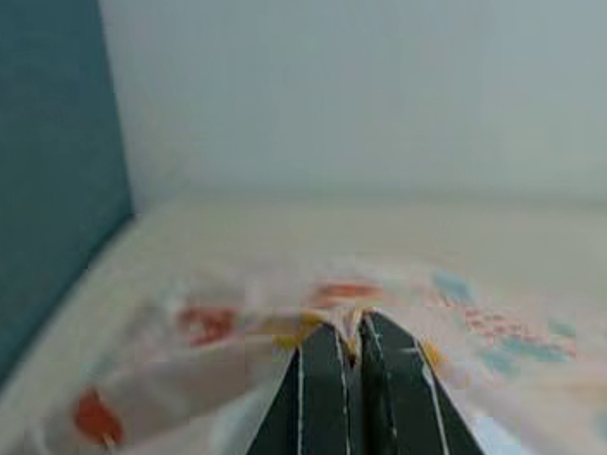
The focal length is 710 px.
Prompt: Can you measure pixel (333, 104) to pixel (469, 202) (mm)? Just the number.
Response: 209

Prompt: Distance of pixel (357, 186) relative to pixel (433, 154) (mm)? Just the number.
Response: 101

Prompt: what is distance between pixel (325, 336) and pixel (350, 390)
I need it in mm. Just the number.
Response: 16

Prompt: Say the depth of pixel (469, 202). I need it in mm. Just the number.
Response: 874

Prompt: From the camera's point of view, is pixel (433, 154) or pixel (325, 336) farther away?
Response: pixel (433, 154)

